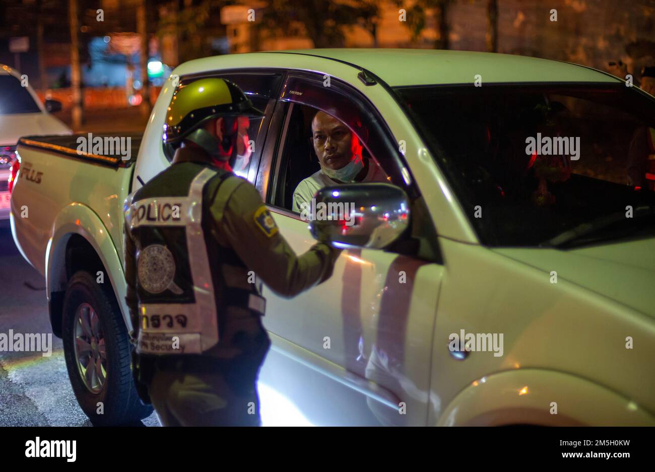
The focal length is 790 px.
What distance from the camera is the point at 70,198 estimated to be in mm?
4184

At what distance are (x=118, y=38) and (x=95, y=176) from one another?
46895mm

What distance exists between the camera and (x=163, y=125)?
145 inches

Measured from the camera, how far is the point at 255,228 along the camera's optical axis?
230 centimetres

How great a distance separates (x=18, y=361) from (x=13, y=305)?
1.29m

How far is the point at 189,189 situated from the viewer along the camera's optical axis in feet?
7.59

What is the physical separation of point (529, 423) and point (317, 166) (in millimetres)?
1899

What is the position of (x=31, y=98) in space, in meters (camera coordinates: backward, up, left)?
(-9.98, 1.74, 3.73)

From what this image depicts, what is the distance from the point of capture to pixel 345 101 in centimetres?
291

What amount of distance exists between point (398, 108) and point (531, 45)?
13539 mm

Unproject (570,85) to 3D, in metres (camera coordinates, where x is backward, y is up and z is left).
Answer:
(-3.19, 0.61, -0.98)

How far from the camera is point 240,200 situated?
231 cm

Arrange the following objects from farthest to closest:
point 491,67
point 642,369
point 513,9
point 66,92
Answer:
point 66,92 > point 513,9 > point 491,67 > point 642,369

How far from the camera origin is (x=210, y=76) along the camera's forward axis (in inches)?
151

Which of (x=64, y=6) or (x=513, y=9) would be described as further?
(x=64, y=6)

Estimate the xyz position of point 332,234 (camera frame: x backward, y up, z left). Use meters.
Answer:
(-2.32, 0.00, -0.02)

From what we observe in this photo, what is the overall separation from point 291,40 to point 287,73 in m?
19.8

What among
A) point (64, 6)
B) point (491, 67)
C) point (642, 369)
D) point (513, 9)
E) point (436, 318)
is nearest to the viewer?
point (642, 369)

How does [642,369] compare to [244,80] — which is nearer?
[642,369]

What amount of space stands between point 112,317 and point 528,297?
226 cm

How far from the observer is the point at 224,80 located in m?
2.55

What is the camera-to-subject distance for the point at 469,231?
235 cm
